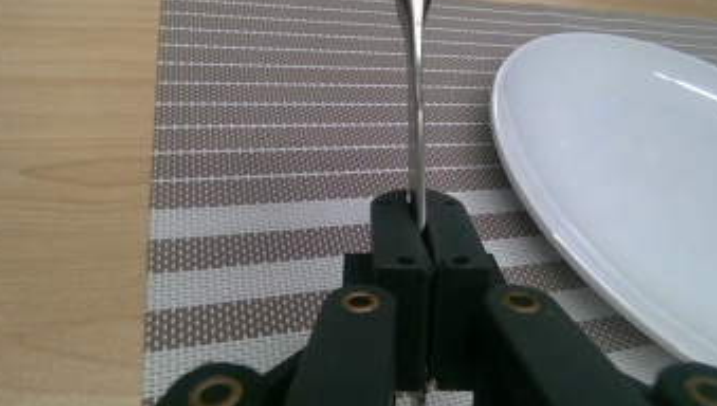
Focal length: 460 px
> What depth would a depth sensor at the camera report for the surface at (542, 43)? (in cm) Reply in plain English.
The surface at (542, 43) is at a depth of 22.1 centimeters.
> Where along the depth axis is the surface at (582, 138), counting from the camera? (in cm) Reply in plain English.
The depth of the surface at (582, 138) is 20.3 centimeters.
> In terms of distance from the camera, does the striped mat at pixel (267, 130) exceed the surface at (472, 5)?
No
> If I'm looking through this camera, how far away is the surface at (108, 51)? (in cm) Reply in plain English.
The photo places the surface at (108, 51) at a depth of 18.4 centimeters.
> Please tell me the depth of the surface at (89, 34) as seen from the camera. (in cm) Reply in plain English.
The range from the camera to the surface at (89, 34) is 18.8 centimeters.
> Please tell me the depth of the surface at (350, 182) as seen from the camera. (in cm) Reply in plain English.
The distance between the camera and the surface at (350, 182) comes out to 16.4 centimeters.
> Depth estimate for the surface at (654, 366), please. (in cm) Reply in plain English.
The distance from the camera to the surface at (654, 366) is 14.1 centimeters.
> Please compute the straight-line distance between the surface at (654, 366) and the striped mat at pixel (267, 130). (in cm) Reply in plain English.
As the crow flies, the surface at (654, 366) to the striped mat at pixel (267, 130) is 15.3 centimeters.
